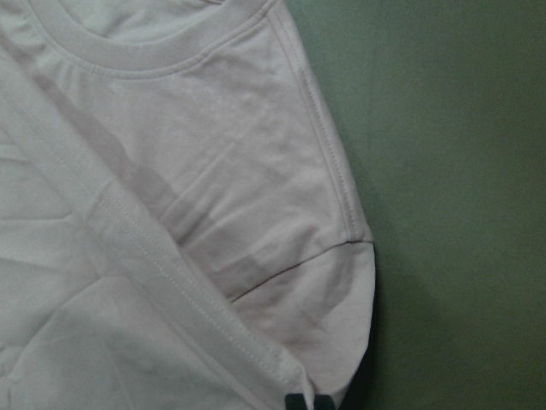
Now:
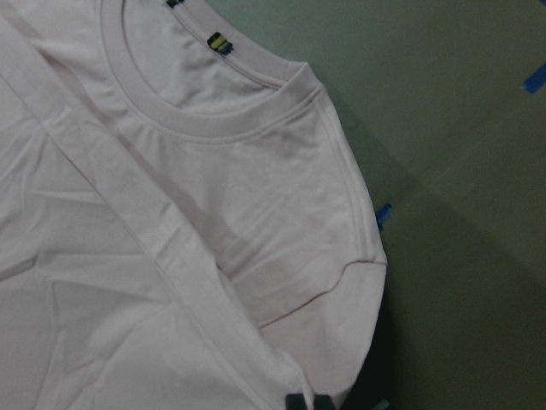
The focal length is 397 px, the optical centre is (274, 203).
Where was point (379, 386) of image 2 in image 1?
out of view
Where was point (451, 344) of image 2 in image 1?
out of view
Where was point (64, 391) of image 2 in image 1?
out of view
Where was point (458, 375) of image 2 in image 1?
out of view
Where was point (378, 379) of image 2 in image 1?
out of view
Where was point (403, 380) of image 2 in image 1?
out of view
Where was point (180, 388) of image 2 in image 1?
out of view
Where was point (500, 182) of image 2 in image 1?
out of view
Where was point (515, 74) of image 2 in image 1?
out of view
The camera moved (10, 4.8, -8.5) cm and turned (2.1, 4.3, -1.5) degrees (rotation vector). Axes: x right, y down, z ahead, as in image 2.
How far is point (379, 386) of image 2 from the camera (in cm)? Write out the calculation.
In image 1: out of view, so can't triangulate
Depth by eye: about 24.6 cm
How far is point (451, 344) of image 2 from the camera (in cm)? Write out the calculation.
In image 1: out of view, so can't triangulate
Depth by eye: about 24.8 cm
